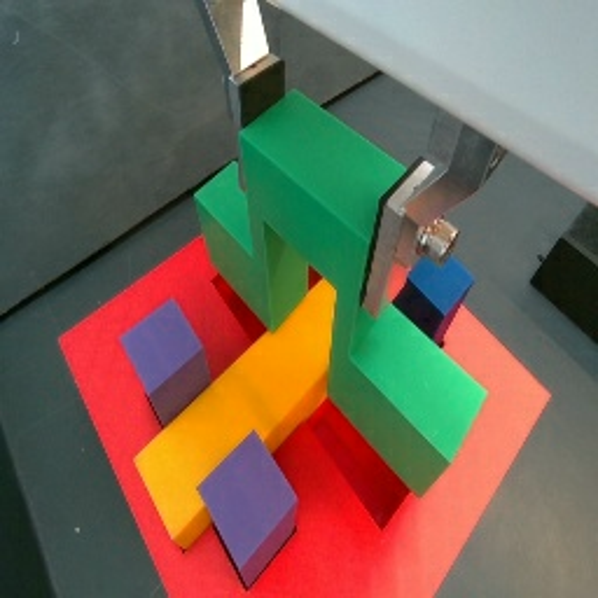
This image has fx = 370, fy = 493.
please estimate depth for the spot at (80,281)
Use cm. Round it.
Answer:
The spot at (80,281) sits about 33 cm away.
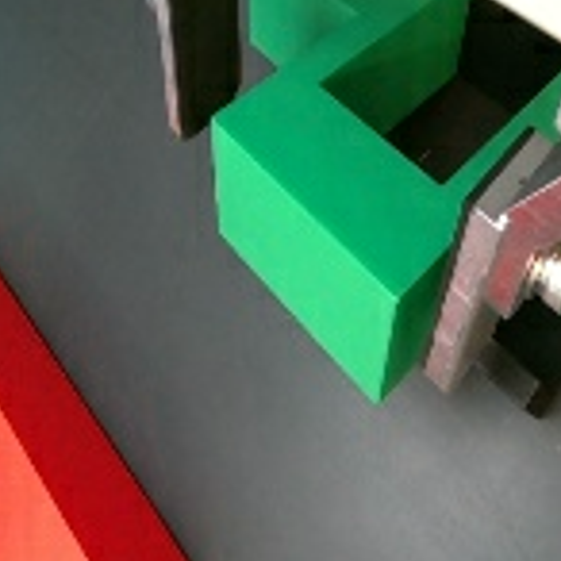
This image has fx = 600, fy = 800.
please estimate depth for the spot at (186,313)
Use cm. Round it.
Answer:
The spot at (186,313) sits about 26 cm away.
